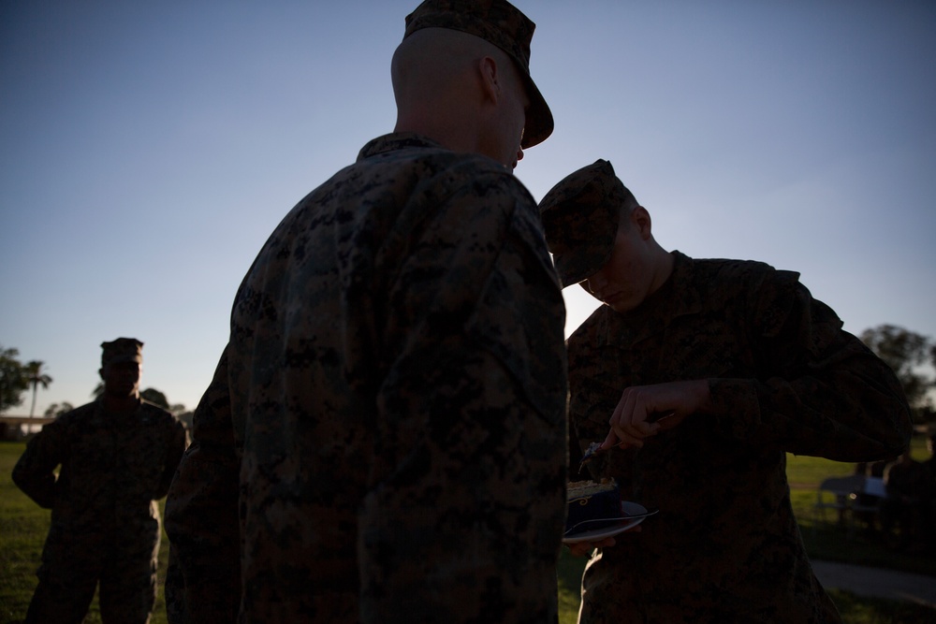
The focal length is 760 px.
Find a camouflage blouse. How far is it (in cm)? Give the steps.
Position in the image: (101, 480)
Edge pixels: (43, 564), (157, 407)
Size in pixels = √((157 - 43)² + (564 - 407)²) = 194 px
True size ≈ 73.8 cm
Distance = focal length × true size / size in pixels = 760 × 73.8 / 194 = 289.1 cm
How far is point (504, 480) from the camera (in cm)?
62.3
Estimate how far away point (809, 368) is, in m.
1.144
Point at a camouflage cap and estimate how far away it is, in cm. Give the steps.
Position in the image: (583, 220)
Edge pixels: (563, 287), (598, 159)
Size in pixels = √((598 - 563)² + (287 - 159)²) = 133 px
True size ≈ 22.9 cm
Distance = focal length × true size / size in pixels = 760 × 22.9 / 133 = 130.9 cm
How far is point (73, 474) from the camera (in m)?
2.846
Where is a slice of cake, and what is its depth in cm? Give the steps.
Position in the image: (592, 505)
Edge pixels: (565, 523), (619, 488)
Size in pixels = √((619 - 565)² + (523 - 488)²) = 64 px
True size ≈ 8.9 cm
Distance = focal length × true size / size in pixels = 760 × 8.9 / 64 = 105.7 cm
